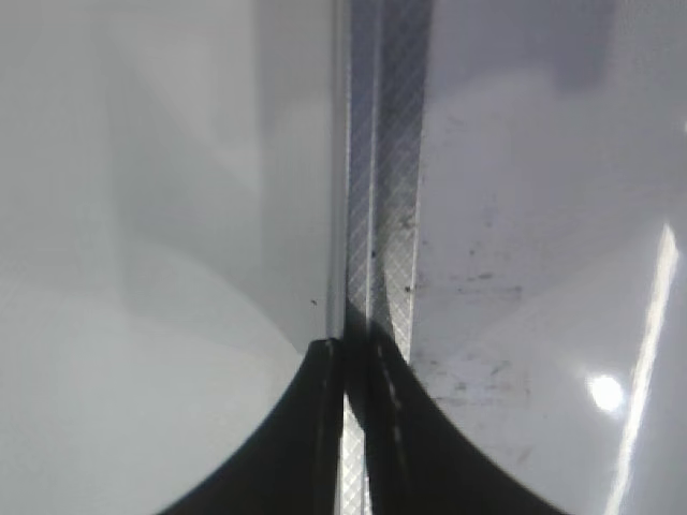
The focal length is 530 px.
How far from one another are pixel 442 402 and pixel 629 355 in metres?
0.050

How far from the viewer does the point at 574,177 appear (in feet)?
0.385

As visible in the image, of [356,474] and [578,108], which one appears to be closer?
[578,108]

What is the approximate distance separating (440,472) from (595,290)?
7.8 cm

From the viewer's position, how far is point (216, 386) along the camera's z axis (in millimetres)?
123

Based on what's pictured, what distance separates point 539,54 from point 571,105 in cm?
1.3

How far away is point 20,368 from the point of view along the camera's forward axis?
114 millimetres

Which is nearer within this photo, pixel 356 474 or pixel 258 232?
pixel 258 232

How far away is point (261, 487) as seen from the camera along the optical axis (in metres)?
0.066

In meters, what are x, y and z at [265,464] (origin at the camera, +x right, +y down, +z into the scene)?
(-0.010, 0.030, 0.071)

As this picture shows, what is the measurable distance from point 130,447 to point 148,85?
0.083 m

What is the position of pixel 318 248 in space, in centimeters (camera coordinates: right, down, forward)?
(-0.6, 0.2, 11.7)

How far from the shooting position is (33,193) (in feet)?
0.337

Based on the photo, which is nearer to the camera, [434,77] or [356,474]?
[434,77]

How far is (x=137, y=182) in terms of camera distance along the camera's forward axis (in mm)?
105

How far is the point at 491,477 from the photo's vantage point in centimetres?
6.9

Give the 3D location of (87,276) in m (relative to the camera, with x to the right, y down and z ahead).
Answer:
(-0.053, 0.008, 0.110)

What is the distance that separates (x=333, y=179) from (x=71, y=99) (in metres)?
0.052

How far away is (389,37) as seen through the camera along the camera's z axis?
0.335ft

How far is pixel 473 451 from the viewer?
0.250ft
